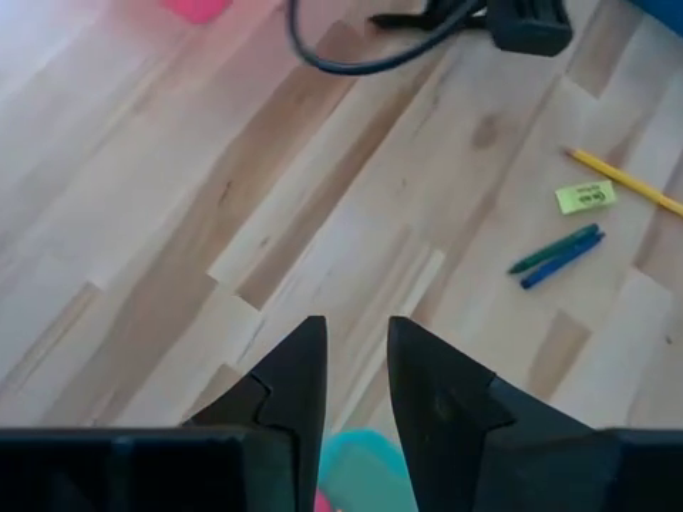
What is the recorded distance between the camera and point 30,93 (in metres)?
0.307

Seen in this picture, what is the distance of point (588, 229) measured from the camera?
0.372 metres

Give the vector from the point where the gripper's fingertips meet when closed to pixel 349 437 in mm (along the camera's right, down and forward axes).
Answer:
(0, 98, 190)

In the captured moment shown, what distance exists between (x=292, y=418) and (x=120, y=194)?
28.9 centimetres

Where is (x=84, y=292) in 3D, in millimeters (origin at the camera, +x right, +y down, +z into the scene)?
(-163, 23, 285)

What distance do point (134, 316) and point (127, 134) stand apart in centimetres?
12.8

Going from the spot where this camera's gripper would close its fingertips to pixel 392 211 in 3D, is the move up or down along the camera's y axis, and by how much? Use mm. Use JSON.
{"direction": "up", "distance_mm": 53}

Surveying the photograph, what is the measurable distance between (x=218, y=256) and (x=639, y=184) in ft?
1.141

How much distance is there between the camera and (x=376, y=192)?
34.5 centimetres

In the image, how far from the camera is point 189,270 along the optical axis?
30.2 centimetres

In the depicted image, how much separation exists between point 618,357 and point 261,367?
0.362m

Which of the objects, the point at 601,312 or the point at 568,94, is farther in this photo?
the point at 568,94

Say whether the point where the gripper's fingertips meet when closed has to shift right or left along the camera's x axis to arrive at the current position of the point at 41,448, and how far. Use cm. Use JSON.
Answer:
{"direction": "left", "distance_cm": 2.9}

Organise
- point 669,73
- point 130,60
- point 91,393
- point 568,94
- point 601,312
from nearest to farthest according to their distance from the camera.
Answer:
point 91,393 → point 130,60 → point 601,312 → point 568,94 → point 669,73

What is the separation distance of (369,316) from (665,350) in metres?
0.239

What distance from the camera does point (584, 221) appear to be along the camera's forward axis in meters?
0.379

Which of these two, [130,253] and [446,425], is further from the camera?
[130,253]

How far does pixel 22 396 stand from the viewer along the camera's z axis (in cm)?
26.3

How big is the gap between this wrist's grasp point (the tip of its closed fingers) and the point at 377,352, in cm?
21.3

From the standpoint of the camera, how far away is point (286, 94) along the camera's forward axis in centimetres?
34.9

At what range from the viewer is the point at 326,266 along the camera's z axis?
12.75 inches

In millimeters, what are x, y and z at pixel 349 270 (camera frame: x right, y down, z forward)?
(5, 11, 327)

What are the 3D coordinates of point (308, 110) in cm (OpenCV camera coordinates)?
(-2.6, -11.1, 35.0)

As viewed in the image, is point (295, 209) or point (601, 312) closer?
point (295, 209)

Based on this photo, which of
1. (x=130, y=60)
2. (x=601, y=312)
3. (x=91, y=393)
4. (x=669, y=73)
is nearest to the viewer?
(x=91, y=393)

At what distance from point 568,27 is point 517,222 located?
5.41 inches

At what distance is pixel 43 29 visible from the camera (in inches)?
12.56
